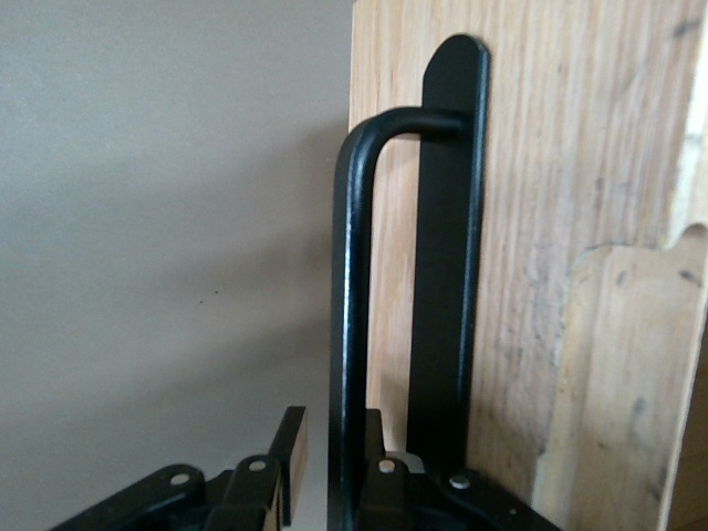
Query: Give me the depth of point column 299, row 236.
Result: approximately 358 mm
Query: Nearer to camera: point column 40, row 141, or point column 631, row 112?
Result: point column 631, row 112
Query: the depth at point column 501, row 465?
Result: approximately 117 mm
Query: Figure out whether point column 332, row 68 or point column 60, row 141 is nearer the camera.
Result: point column 60, row 141
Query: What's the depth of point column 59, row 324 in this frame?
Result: approximately 305 mm
